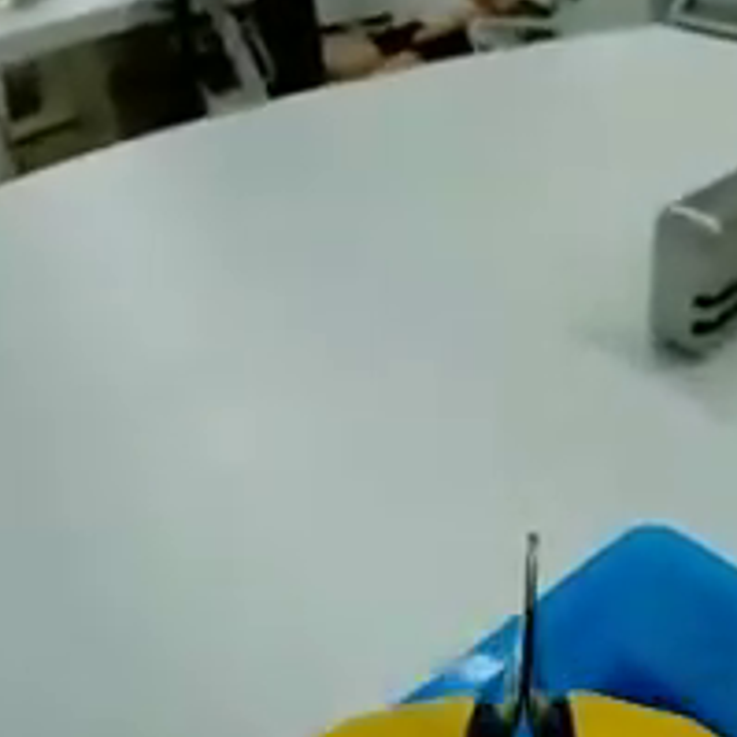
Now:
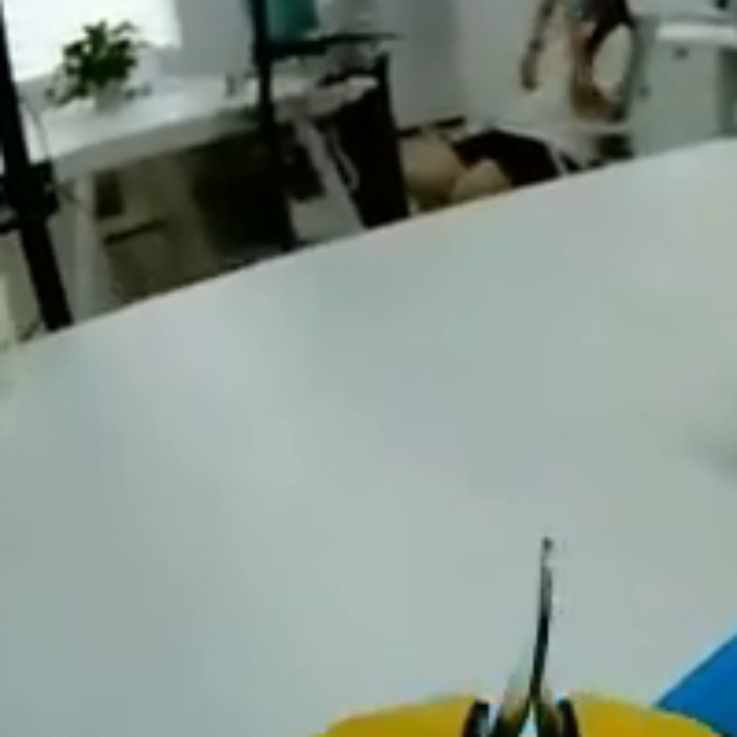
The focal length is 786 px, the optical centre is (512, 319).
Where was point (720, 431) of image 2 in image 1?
[615, 311]
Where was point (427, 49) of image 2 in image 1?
out of view
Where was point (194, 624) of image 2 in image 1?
[6, 518]
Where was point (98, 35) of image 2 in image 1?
out of view
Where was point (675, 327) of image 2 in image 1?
[576, 201]
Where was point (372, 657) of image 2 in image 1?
[188, 559]
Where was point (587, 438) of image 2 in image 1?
[462, 313]
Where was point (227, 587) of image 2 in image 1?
[46, 476]
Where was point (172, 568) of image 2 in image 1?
out of view
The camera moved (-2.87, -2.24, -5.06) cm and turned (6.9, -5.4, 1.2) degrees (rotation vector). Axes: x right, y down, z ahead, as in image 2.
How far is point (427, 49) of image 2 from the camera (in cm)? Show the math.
Match in image 1: out of view, so can't triangulate
Depth: about 480.8 cm
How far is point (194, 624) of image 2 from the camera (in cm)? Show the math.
Match in image 1: (6, 518)
Lens distortion: too large to triangulate
Depth: about 30.4 cm
